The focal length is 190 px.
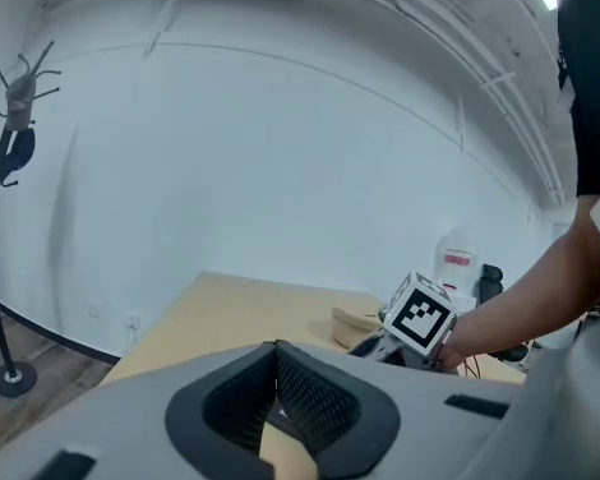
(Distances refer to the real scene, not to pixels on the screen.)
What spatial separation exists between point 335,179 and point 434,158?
1.002 meters

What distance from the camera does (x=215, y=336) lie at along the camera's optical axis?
0.392 meters

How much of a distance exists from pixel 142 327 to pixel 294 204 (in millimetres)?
1162

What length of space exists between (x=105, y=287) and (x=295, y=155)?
1.375m

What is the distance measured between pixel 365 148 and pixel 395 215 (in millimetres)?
487

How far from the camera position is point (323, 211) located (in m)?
1.146

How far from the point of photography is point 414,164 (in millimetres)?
1358

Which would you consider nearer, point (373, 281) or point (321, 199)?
point (321, 199)

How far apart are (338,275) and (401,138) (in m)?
1.104

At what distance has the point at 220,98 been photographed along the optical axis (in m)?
0.917

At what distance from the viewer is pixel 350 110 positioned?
117.2cm

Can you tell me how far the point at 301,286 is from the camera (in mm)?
1084

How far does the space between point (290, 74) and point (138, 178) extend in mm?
1120

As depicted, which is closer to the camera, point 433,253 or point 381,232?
point 381,232

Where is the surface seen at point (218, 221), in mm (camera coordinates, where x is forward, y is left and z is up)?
(964, 427, 102)

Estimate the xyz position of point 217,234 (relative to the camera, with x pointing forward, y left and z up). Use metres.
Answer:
(0.966, 0.436, 0.033)

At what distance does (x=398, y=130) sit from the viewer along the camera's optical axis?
1.305 meters

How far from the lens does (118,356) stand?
782 mm

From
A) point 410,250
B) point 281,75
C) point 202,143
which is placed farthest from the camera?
point 410,250

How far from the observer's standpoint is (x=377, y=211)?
1.264m

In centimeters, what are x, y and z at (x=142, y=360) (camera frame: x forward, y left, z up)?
(23.2, 26.5, -21.2)

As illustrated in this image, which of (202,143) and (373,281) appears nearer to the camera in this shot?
(202,143)

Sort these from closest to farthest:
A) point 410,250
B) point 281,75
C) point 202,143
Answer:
point 202,143 → point 281,75 → point 410,250
